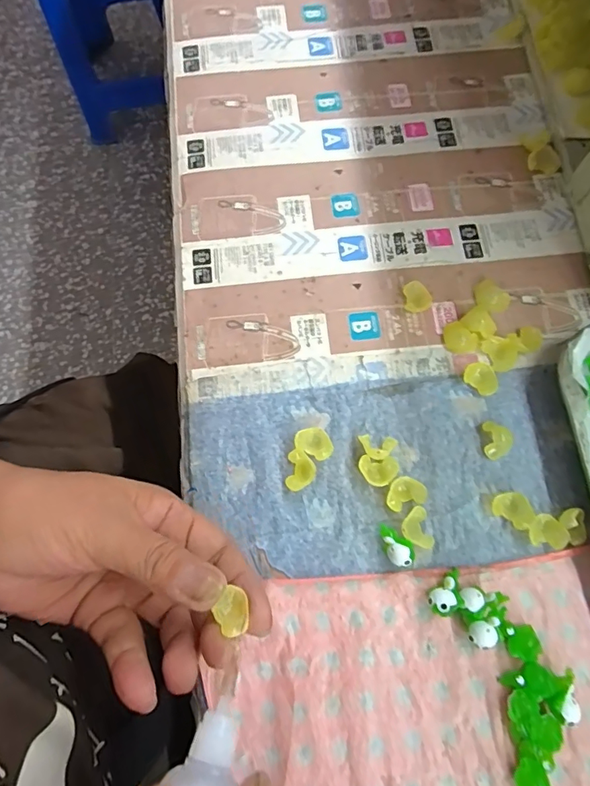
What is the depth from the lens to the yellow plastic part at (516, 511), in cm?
28.5
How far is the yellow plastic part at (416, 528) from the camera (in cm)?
28.1
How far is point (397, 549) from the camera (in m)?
0.271
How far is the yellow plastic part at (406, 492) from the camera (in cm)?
28.7
